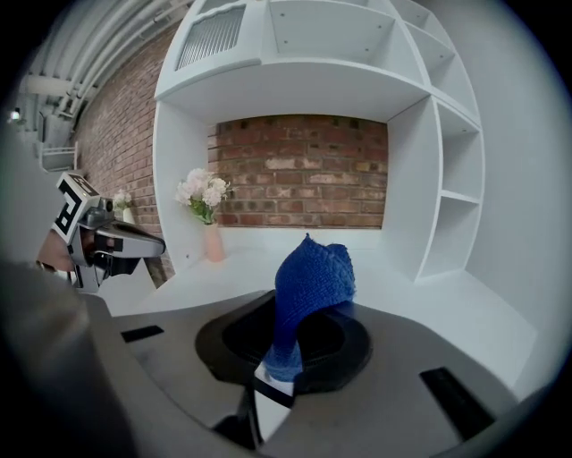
Input: Find the distance between the blue cloth at pixel (310, 285) and the camera.
Options: 7.5 centimetres | 14.9 centimetres
Output: 7.5 centimetres
Input: What's the camera-distance offset of the surface at (347, 199) beyond the surface at (202, 226)?
Options: 5.0 centimetres | 8.8 centimetres
Output: 8.8 centimetres
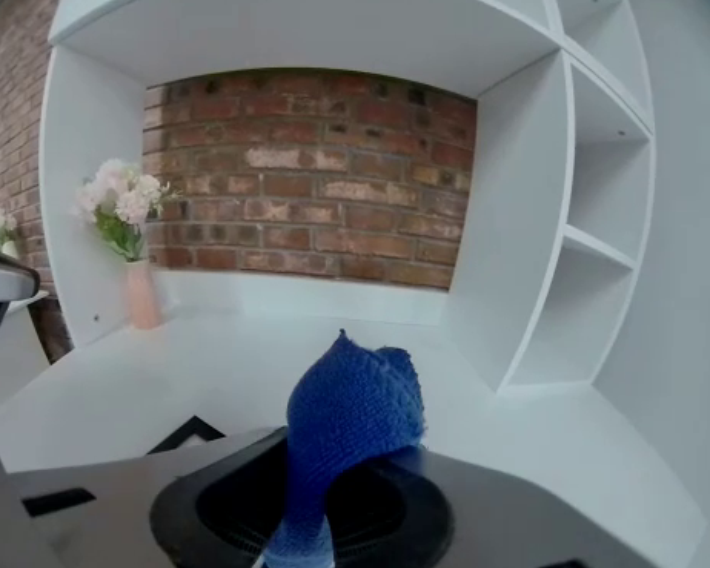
Input: Find the distance between the cloth at pixel (346, 416) and the camera.
Options: 3.5 centimetres | 1.7 centimetres | 14.3 centimetres | 7.1 centimetres
Output: 7.1 centimetres
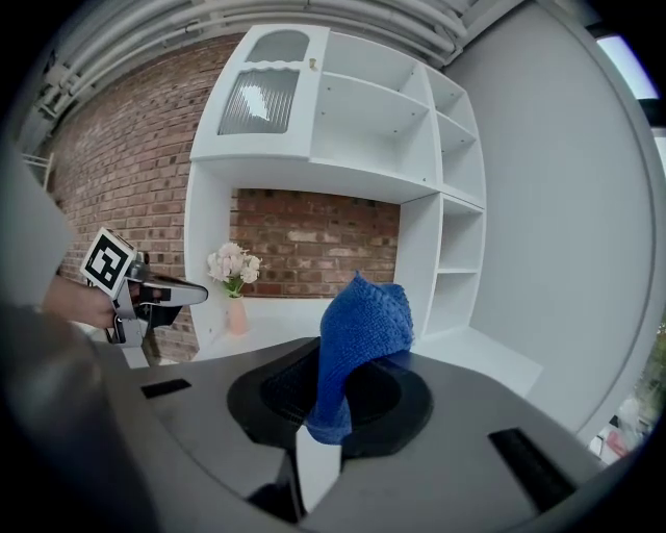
Input: Find the distance between the surface at (420, 252) and the camera.
Options: 205.3 centimetres | 130.3 centimetres | 52.5 centimetres | 82.7 centimetres
Output: 52.5 centimetres
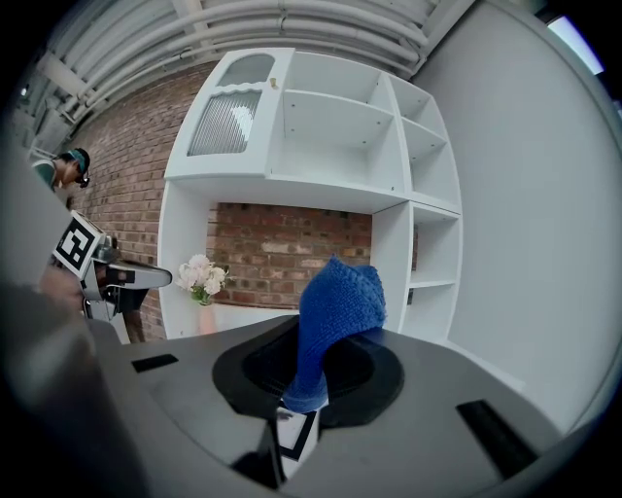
Input: Find the distance between the blue cloth at pixel (338, 313) and the camera.
Options: 20.4 centimetres | 4.3 centimetres | 12.2 centimetres | 7.3 centimetres
Output: 7.3 centimetres
